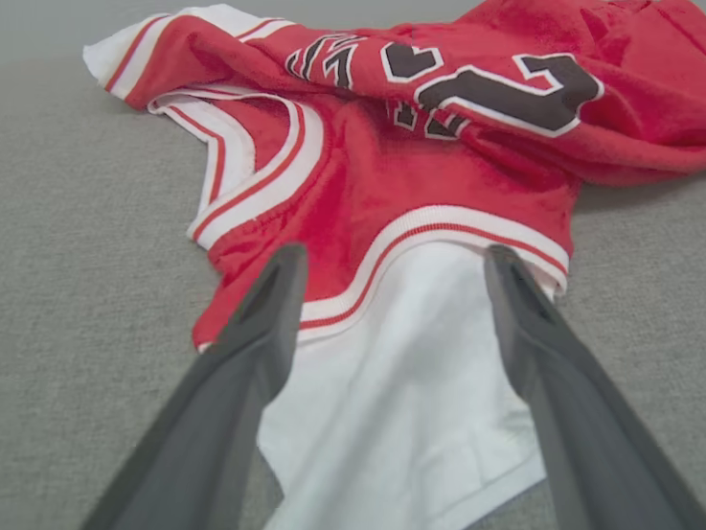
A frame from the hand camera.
Q1. Estimate how far pixel (172, 221) lies from pixel (598, 56) in the physical scene. No need to be exact.
A1. I'd say 24 centimeters.

Q2. Of pixel (621, 282) and pixel (598, 56), which has the smaller depth?
A2. Going with pixel (621, 282).

Q3. Estimate depth: pixel (172, 221). No need to be exact.
A3. Approximately 23 centimeters.

Q4. Check whether the distance from the camera to pixel (309, 12) exceeds 35 centimeters. (Y/N)
A4. Y.

Q5. Measure pixel (309, 12) to pixel (512, 521), straight line. No need to be exact.
A5. roughly 70 centimeters

Q6. What distance is pixel (247, 266) from the camera at? No need to be exact.
A6. Maybe 19 centimeters.

Q7. what is distance between pixel (621, 282) and pixel (247, 266)
No need to be exact.
A7. roughly 15 centimeters

